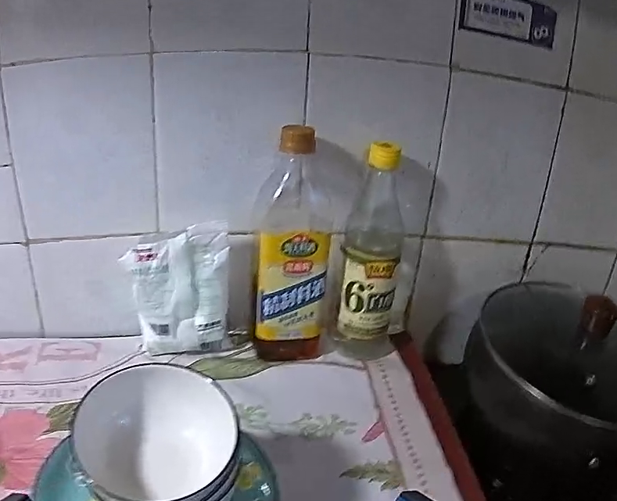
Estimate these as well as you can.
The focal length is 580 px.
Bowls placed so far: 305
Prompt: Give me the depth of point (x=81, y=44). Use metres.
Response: Maybe 0.509m.

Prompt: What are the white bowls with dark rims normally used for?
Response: Holding and serving food.

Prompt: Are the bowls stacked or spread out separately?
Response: The bowls are stacked together.

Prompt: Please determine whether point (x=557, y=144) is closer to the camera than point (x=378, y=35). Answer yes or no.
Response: No.

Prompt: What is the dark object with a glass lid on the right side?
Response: It is a cooking pot.

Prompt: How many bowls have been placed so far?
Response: So far, 305 bowls have been placed.

